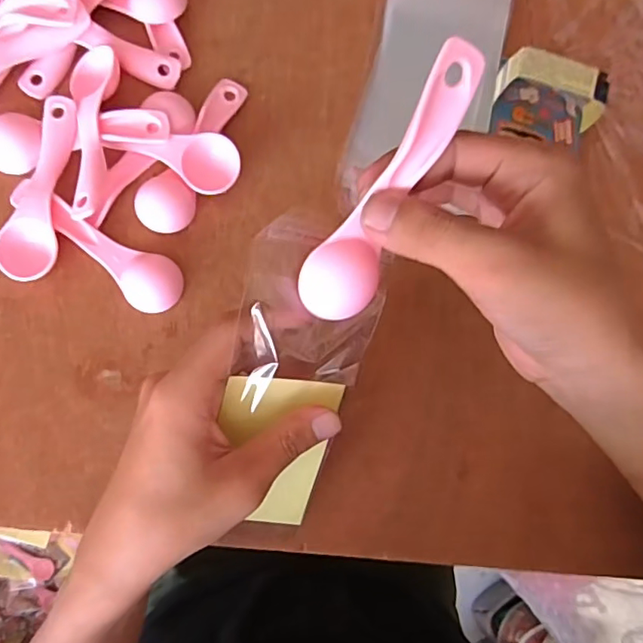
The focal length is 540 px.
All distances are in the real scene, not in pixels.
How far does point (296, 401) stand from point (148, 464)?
76 mm

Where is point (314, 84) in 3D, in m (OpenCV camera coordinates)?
(-0.007, -0.151, 0.390)

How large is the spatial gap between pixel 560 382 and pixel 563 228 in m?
0.06

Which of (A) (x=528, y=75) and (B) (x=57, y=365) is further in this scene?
(A) (x=528, y=75)

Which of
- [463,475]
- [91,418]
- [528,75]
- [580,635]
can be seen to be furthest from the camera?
[580,635]

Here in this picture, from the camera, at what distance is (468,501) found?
333mm

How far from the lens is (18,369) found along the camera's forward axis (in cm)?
30.5

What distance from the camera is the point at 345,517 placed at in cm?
31.3

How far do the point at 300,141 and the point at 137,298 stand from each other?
14.8 cm

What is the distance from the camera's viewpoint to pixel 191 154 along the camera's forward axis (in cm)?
34.2

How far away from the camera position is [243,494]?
22.4 centimetres

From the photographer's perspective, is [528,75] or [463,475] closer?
[463,475]

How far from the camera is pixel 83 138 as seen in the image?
1.085ft

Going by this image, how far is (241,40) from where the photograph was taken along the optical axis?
1.285 feet

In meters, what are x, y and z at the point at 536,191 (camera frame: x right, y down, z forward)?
(0.080, -0.046, 0.223)

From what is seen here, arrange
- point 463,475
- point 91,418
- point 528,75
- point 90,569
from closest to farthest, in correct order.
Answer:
point 90,569
point 91,418
point 463,475
point 528,75

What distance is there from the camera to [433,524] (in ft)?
1.06

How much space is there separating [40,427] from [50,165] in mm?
155

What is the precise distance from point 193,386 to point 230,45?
0.866 ft

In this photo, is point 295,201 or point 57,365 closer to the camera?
point 57,365

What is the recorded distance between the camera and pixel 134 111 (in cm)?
34.4

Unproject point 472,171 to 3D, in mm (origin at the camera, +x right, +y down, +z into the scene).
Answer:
(59, -56, 234)

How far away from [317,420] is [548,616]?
1.768 feet
